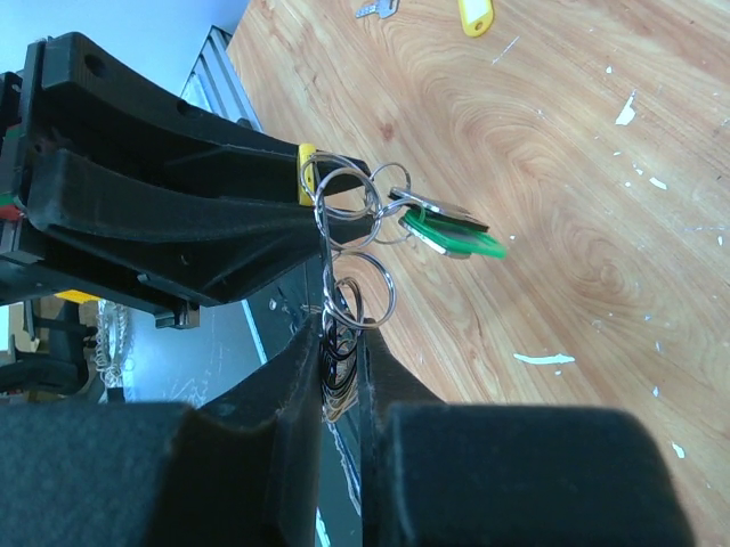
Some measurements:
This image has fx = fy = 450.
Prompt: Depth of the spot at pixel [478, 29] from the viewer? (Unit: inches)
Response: 12 inches.

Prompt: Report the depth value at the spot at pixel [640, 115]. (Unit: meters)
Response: 0.22 meters.

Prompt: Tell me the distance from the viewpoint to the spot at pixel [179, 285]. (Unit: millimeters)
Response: 173 millimeters.

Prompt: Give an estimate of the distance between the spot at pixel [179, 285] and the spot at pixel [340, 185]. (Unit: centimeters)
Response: 8 centimeters.

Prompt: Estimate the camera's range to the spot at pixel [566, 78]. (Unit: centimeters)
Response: 25 centimeters.

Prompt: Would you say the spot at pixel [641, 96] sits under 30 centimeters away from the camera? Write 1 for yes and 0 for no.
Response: 1

